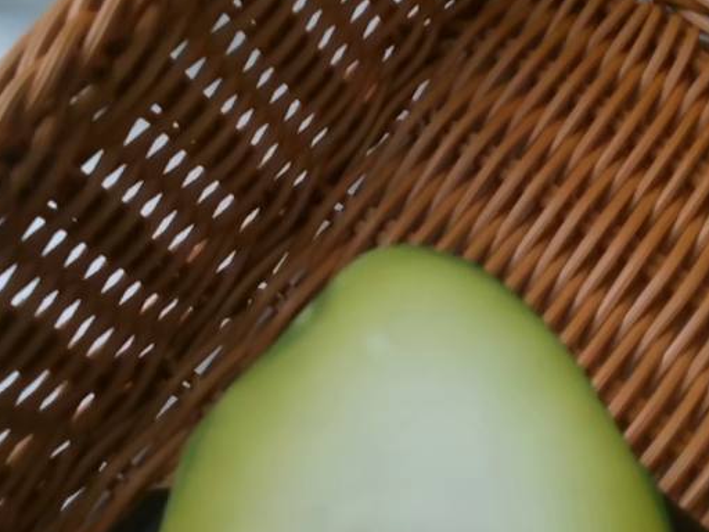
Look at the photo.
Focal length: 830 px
What's the depth of the woven basket floor located at [612, 154] in this frame?

I'd estimate 20.2 centimetres.

Determine the distance from the point at [472, 87] to the woven basket floor located at [612, 154].

3.9 centimetres

For my depth test, please say which of the point at [579, 4] and the point at [670, 399] is the farther object.

Probably the point at [579, 4].

So how far away from us is the point at [603, 4] in this picture?

About 21.6 centimetres from the camera.

what is distance of the point at [472, 87] to the camera

The depth is 21.3 centimetres.

What's the distance between the point at [461, 215] and the point at [670, 399]?

About 6.4 centimetres apart.

What is the distance between the camera and the point at [634, 85]?

20.8 centimetres, roughly.

